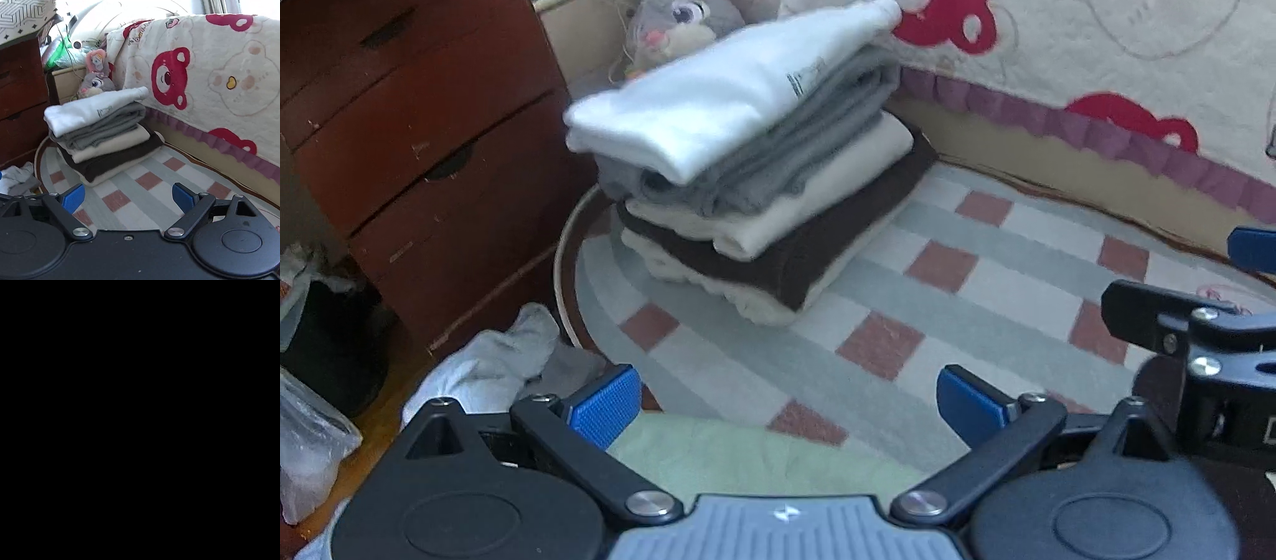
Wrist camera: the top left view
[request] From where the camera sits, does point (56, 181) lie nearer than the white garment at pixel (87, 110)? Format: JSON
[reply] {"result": false}
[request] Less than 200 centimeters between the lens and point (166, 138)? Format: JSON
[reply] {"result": true}
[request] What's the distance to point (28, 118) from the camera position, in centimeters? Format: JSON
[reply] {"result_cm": 56.8}
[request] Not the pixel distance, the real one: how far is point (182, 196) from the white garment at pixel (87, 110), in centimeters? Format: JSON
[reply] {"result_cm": 38.1}
